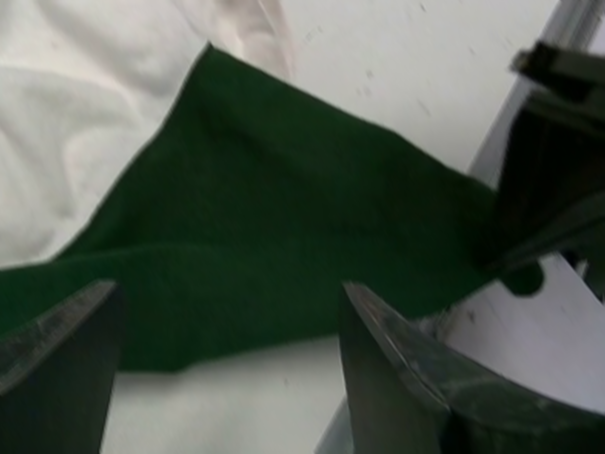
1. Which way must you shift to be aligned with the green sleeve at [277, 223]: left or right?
Horizontally, the green sleeve at [277, 223] is offset from the gripper to the right.
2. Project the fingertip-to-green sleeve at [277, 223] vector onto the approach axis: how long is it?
Moving straight along its axis, the tool tip reaches the level of the green sleeve at [277, 223] after 13.9 centimeters.
